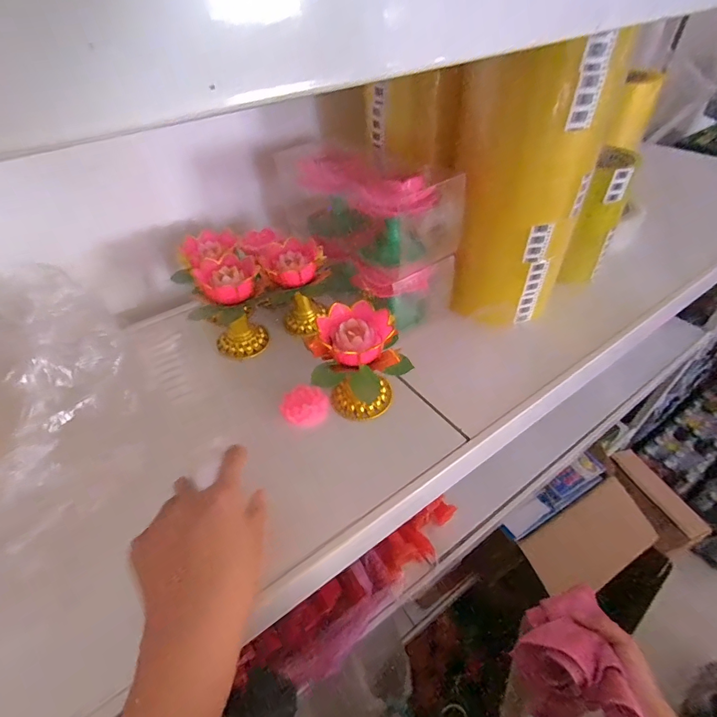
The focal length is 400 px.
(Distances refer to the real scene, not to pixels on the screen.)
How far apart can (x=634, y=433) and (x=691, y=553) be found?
1.481ft

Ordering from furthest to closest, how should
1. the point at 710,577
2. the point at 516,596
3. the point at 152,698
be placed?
the point at 710,577
the point at 516,596
the point at 152,698

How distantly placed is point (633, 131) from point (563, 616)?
74.4 centimetres

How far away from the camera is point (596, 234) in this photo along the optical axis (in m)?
0.51

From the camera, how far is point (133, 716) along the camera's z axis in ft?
0.67

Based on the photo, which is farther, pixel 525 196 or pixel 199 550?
pixel 525 196

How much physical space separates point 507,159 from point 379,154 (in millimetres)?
156

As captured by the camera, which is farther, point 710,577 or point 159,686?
point 710,577

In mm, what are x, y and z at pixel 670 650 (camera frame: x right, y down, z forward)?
(974, 912, 1264)

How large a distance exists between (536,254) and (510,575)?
659mm

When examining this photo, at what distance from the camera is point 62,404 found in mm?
306

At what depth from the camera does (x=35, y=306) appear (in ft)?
0.96

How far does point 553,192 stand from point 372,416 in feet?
0.97

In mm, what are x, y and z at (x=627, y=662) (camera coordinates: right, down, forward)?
(277, 313, 415)

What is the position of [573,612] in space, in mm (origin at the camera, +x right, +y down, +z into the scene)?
(245, 290, 460)

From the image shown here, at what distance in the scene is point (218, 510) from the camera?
0.806 ft

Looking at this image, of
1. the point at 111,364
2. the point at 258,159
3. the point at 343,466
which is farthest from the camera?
the point at 258,159

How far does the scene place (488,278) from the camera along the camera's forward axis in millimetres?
494

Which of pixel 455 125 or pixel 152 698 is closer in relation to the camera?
pixel 152 698

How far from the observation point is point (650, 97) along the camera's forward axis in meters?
0.62

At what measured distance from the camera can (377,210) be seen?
16.47 inches

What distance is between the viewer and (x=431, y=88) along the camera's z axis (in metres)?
0.42

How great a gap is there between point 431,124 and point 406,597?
0.62 metres
